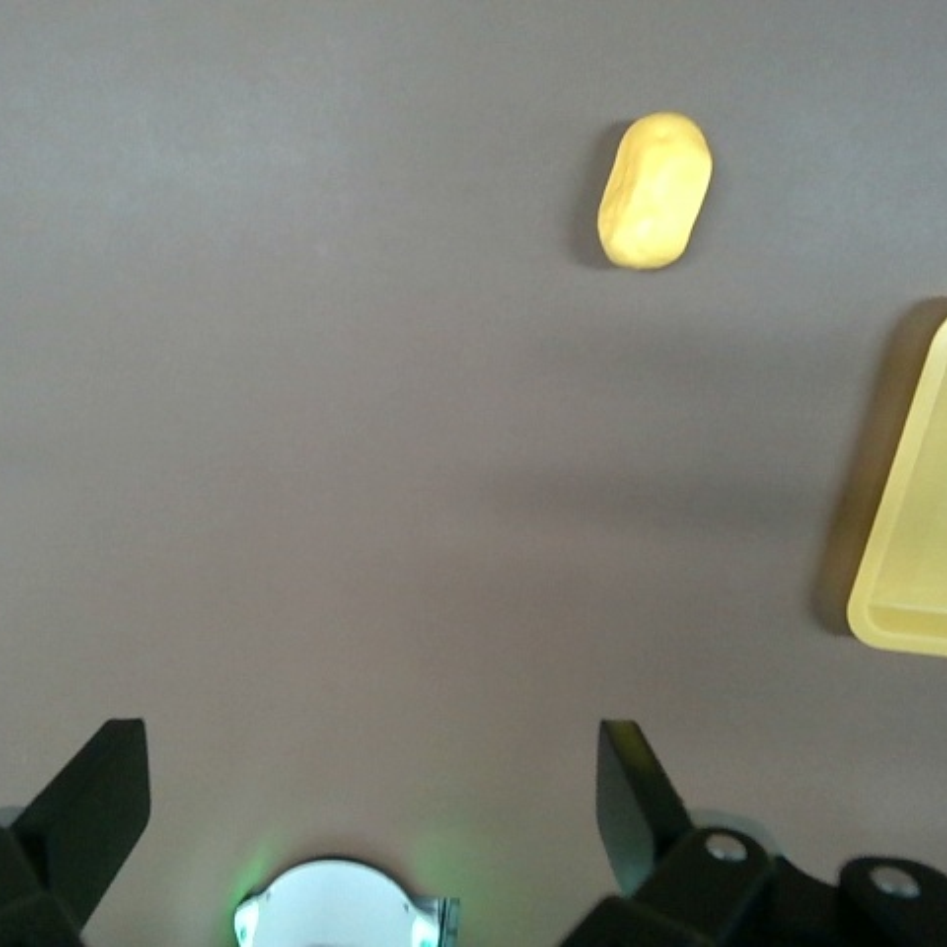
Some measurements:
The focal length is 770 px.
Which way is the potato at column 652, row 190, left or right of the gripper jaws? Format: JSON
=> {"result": "right"}
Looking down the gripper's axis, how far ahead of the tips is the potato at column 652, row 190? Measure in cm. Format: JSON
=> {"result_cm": 31.4}
